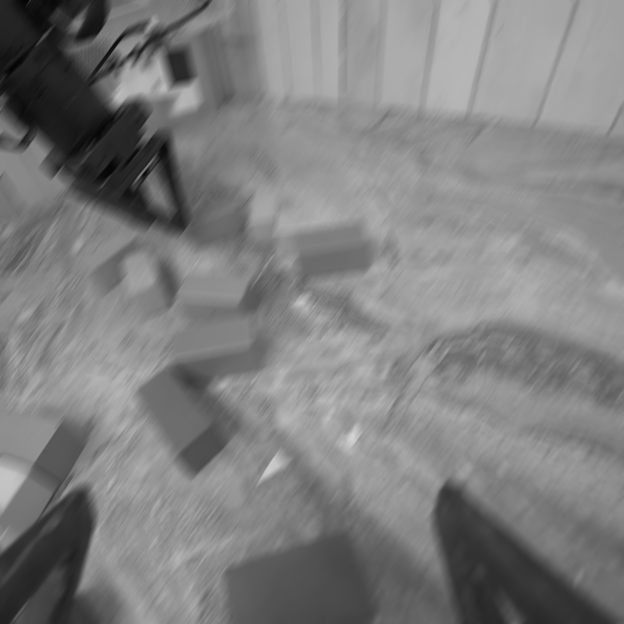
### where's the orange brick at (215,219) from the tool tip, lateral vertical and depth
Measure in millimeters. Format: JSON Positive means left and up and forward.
{"left_mm": 57, "up_mm": 1, "forward_mm": 303}

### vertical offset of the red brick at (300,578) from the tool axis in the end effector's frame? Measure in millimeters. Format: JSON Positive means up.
{"up_mm": -73}

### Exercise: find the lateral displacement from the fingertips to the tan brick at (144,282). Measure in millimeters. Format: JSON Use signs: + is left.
{"left_mm": 110}

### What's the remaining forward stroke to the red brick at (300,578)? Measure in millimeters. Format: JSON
{"value_mm": 21}

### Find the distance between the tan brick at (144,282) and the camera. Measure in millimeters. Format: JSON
{"value_mm": 308}

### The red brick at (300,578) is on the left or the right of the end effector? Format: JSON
{"value": "right"}

